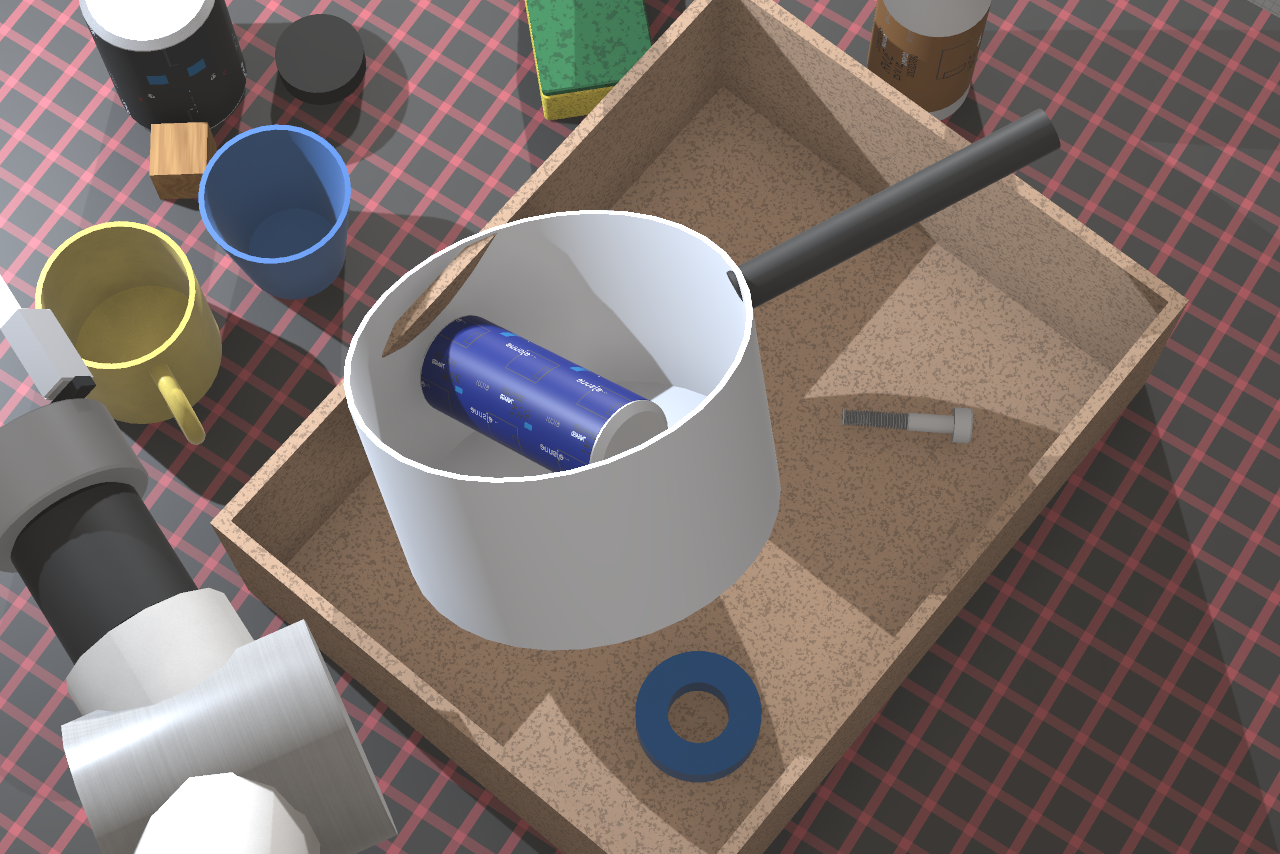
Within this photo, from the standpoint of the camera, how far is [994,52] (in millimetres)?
1431

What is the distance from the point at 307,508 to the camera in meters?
1.297

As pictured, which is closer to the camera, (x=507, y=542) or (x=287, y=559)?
(x=507, y=542)

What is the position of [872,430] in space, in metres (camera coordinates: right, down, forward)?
(0.126, 0.002, 1.351)

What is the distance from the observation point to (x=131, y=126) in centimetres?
141.9

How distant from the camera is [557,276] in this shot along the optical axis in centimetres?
128.7

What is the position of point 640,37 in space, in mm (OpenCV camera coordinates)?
(0, -219, 1395)

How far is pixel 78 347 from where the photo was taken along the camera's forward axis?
1.370 meters

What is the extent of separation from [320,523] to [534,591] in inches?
8.05

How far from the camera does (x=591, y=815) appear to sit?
50.47 inches

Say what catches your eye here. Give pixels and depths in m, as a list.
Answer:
- cap [320, 59]: 1.416 m

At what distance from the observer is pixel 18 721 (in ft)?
4.277

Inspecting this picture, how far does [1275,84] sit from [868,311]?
10.88 inches

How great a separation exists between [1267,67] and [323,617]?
636 millimetres

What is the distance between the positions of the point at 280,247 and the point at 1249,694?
580mm

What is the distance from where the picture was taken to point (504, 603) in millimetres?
1181

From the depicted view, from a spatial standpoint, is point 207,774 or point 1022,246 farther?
point 1022,246

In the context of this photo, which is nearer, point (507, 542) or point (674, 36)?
point (507, 542)
